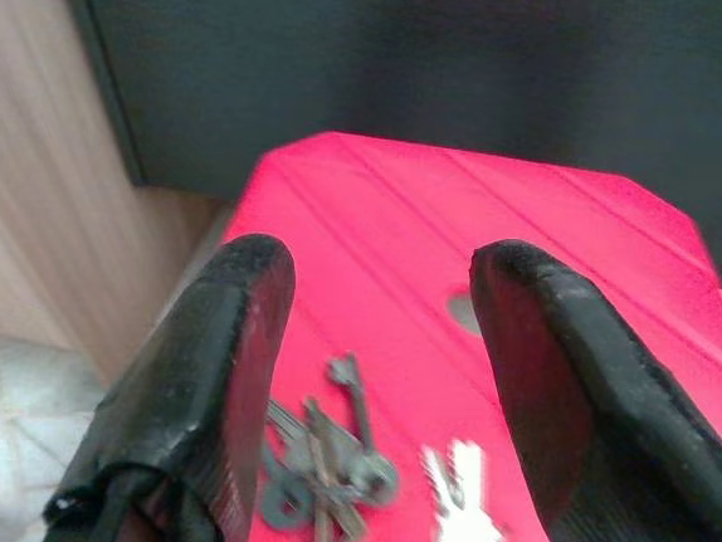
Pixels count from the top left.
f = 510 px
The distance between the lens and point (117, 128) is 54.4 centimeters.
The distance between the lens and point (497, 536) is 16.1 centimeters.
The distance between the lens and the keys at (340, 460) is 17.5 centimeters.
The distance between the lens and point (59, 269) is 54.1 centimeters.
The distance between the lens and point (476, 401) is 20.0 centimeters.
The distance between the lens and point (249, 299) is 7.0 centimeters.
The depth of point (117, 293) is 65.3 centimeters.
